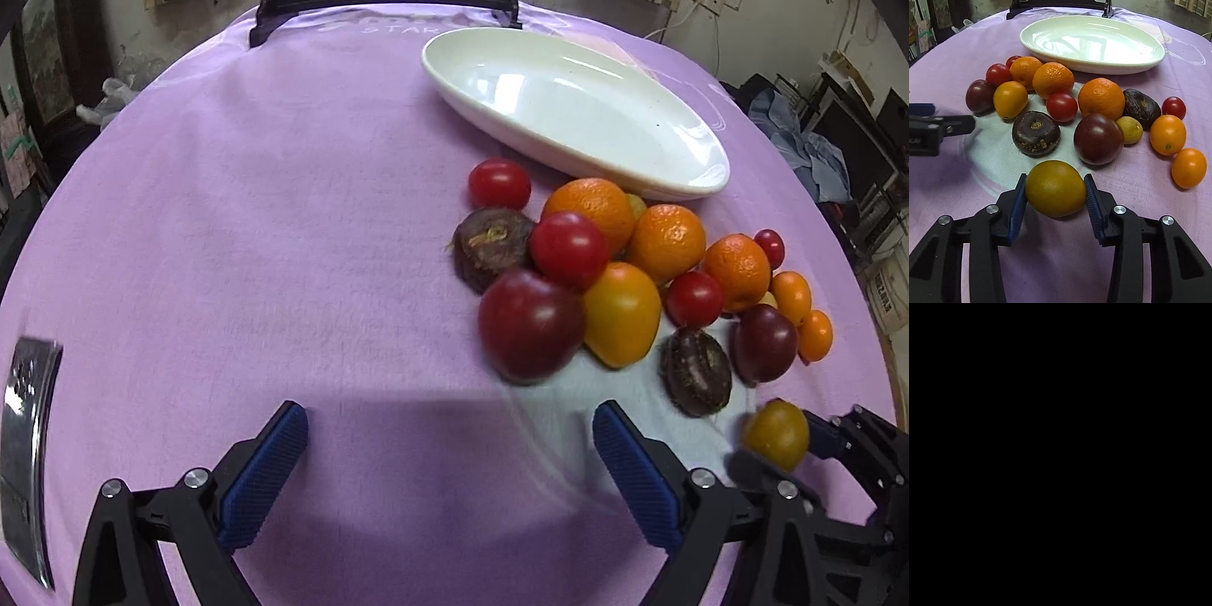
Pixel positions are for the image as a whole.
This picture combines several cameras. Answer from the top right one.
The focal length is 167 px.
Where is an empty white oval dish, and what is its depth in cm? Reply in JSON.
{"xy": [1093, 42], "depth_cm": 27.6}
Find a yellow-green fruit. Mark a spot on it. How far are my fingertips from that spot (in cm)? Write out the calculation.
Where the fingertips would meet: pixel (1058, 181), depth ~ 12.9 cm
Yellow-green fruit: pixel (1056, 188), depth ~ 9.5 cm
Ahead = object depth - fingertip depth = 9.5 - 12.9 = -3.4 cm
Right of the fingertips ~ -0.2 cm
Down from the fingertips ~ -0.6 cm
Distance = sqrt(ahead**2 + right**2 + down**2) = sqrt((-3.4)**2 + (-0.2)**2 + (-0.6)**2) = 3.5 cm
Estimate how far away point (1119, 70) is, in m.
0.18
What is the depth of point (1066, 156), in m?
0.15
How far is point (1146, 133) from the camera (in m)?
0.15
